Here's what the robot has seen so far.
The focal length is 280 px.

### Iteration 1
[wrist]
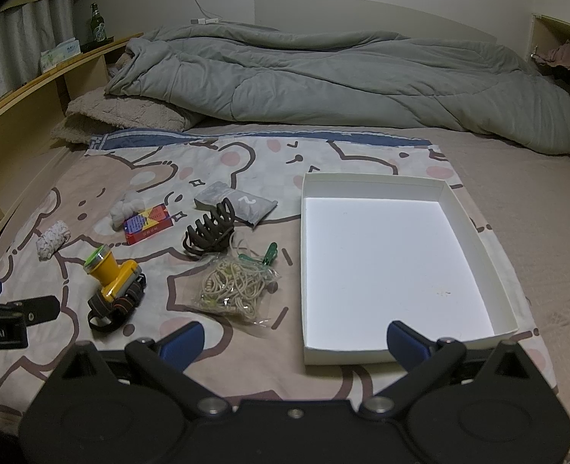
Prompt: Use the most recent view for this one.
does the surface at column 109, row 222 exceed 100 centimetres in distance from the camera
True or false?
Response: false

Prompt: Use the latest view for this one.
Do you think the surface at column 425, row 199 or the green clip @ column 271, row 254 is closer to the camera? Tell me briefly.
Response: Pretty sure it's the green clip @ column 271, row 254.


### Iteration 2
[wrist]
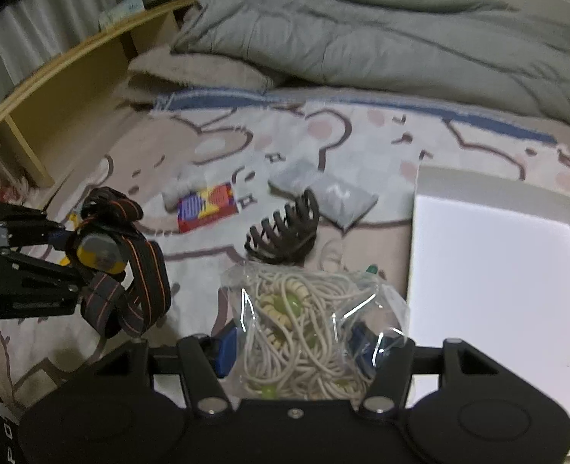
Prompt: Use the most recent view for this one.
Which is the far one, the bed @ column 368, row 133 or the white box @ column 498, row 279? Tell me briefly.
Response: It would be the bed.

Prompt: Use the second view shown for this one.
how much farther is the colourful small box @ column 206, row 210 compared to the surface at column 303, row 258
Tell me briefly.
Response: Just about 7.2 centimetres.

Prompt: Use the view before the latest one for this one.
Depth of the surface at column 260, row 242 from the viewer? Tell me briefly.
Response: Roughly 43.8 centimetres from the viewpoint.

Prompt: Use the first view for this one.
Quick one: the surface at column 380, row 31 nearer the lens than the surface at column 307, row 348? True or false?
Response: false

